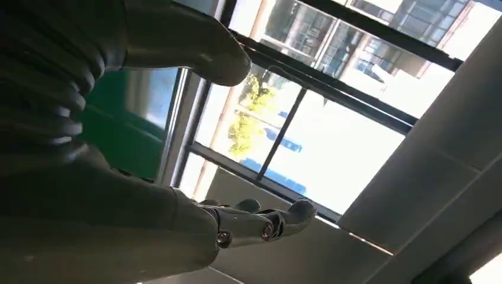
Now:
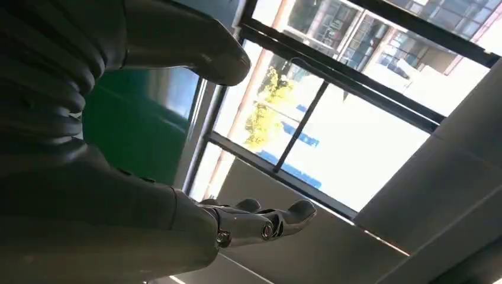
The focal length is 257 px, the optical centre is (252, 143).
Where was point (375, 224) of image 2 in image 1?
[359, 226]
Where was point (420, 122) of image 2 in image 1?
[395, 124]
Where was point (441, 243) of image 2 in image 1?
[422, 240]
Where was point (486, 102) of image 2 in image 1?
[454, 103]
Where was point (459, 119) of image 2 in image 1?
[431, 120]
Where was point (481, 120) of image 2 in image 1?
[451, 121]
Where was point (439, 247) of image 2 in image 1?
[420, 244]
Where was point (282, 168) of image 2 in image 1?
[265, 175]
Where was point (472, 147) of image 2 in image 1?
[444, 146]
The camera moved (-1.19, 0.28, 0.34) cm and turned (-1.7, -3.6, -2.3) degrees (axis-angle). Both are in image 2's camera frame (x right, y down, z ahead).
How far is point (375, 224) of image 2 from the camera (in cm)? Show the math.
Same point in image 1: (359, 226)
Lens distortion: small
With the camera's turn undone = (359, 226) rotated by (1.7, 3.6, 2.3) degrees = (374, 224)
Parallax in x = 374 - 375 = -1 px, too small to triangulate
Estimated depth: about 261.1 cm
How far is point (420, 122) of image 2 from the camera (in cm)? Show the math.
Same point in image 1: (395, 124)
Lens distortion: small
With the camera's turn undone = (395, 124) rotated by (1.7, 3.6, 2.3) degrees = (418, 122)
Parallax in x = 418 - 420 = -2 px, too small to triangulate
Estimated depth: about 226.2 cm
